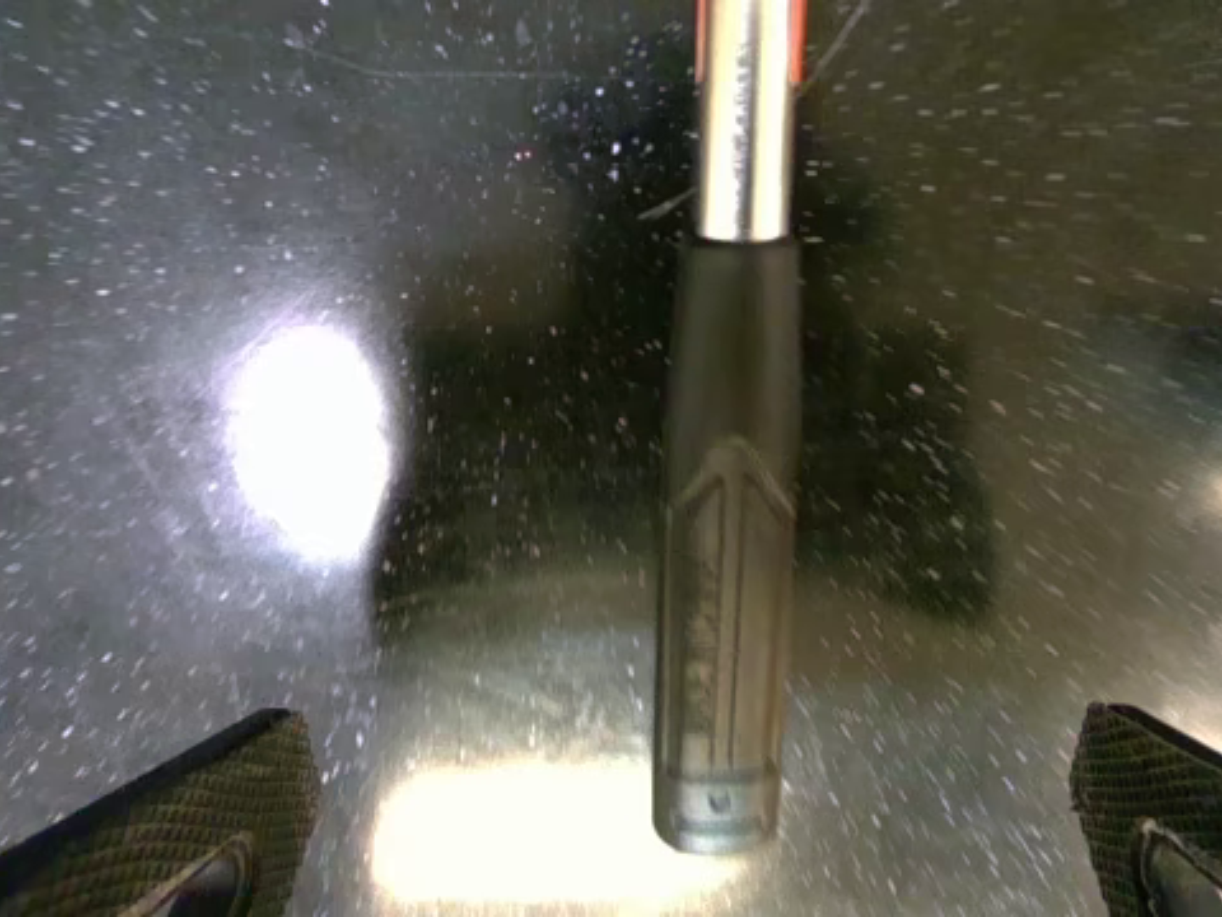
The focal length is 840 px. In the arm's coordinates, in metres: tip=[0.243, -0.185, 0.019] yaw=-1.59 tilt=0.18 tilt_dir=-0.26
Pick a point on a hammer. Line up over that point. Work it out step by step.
Hammer: at (726, 559)
Spot straight below the gripper: (696, 690)
Offset right in the picture ≈ 0.003 m
Offset up in the picture ≈ 0.018 m
Picture right, in the arm's axes = (cos(yaw), sin(yaw)) = (cos(-1.59), sin(-1.59)) = (-0.019, -1.000)
Picture up, in the arm's axes = (-sin(yaw), cos(yaw)) = (1.000, -0.019)
Move = offset right * picture right + offset up * picture up = 0.003 * (-0.019, -1.000) + 0.018 * (1.000, -0.019) = (0.018, -0.003) m
Goal = tip + move = (0.243, -0.185) + (0.018, -0.003) = (0.261, -0.188) m
Distance to move = sqrt(0.018^2 + (-0.003)^2) = 0.018 m
Lined up before moving (within 0.02 m)? 0.018 < 0.02, so yes
